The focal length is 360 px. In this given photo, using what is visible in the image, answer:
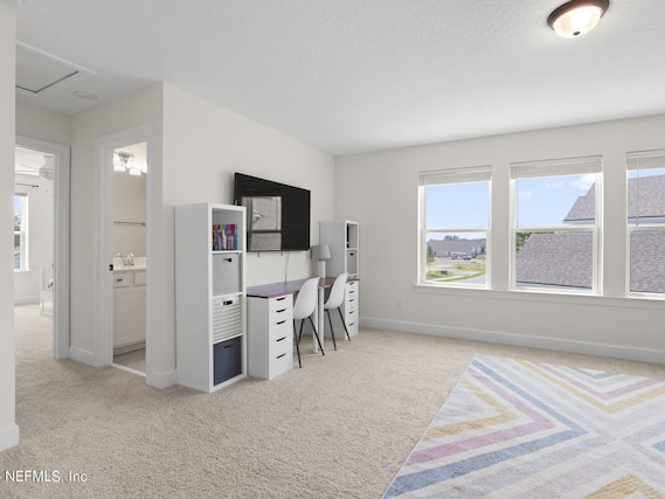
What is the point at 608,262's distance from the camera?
13.0ft

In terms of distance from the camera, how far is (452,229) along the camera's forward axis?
4.81m

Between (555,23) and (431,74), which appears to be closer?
(555,23)

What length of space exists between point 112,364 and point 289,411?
2.14m

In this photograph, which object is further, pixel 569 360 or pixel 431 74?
pixel 569 360

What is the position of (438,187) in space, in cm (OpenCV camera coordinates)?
(145, -85, 493)

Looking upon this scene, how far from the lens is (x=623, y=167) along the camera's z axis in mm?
3876

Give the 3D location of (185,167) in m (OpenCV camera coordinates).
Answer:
(-1.30, -0.72, 3.18)

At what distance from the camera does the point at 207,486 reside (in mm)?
1806

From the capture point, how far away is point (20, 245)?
7.12m

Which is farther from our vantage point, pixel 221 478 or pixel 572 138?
pixel 572 138

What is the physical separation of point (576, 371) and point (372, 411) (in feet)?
7.31

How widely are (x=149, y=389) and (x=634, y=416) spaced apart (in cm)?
368

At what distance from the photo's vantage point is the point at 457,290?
4.70 m

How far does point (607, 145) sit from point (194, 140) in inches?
169

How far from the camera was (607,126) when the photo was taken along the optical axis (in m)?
3.93

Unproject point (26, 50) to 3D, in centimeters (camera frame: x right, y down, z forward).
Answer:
(-211, -137, 247)

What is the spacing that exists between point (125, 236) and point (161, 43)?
3.33 meters

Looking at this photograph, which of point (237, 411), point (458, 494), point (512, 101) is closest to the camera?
point (458, 494)

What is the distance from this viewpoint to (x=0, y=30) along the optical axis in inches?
80.9

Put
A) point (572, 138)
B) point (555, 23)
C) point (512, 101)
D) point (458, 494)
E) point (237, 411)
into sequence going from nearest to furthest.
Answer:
point (458, 494) < point (555, 23) < point (237, 411) < point (512, 101) < point (572, 138)

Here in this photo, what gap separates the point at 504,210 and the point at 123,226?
504cm

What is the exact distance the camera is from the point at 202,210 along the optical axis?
2920mm
